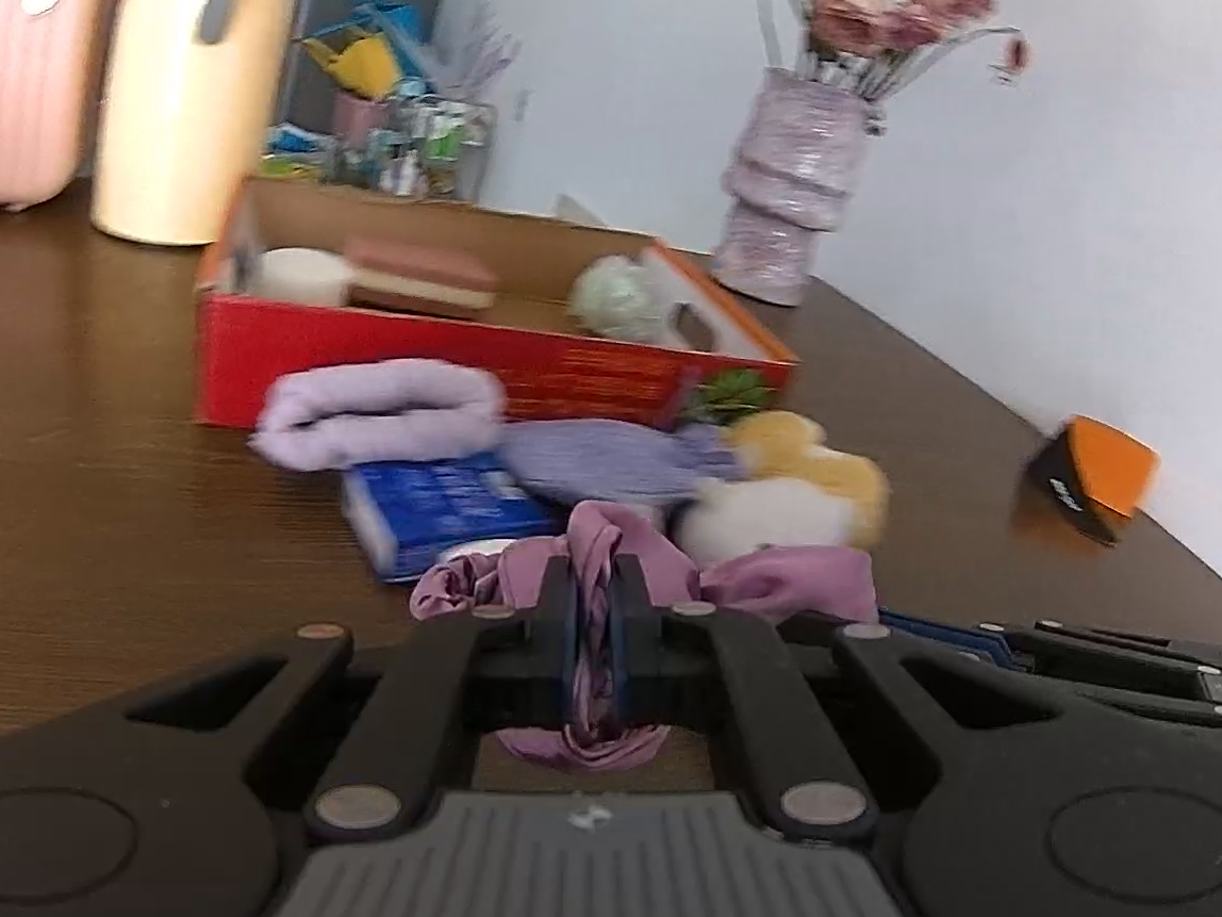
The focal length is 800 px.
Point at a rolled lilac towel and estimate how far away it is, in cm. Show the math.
Position in the image: (382, 407)
Opposite edges: (254, 425), (504, 402)
Apparent size = √((504 − 254)² + (425 − 402)²) = 251 px
Actual size ≈ 11.1 cm
Depth = focal length × actual size / apparent size = 800 × 11.1 / 251 = 35.4 cm
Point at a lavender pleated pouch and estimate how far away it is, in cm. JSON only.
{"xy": [600, 462], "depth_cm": 35.8}
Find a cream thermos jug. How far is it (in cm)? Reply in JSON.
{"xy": [196, 61], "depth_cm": 47.8}
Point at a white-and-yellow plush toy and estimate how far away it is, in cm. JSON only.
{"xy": [787, 492], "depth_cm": 36.4}
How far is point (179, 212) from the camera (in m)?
0.524
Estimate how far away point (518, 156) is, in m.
2.057
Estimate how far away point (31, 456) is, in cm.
29.2
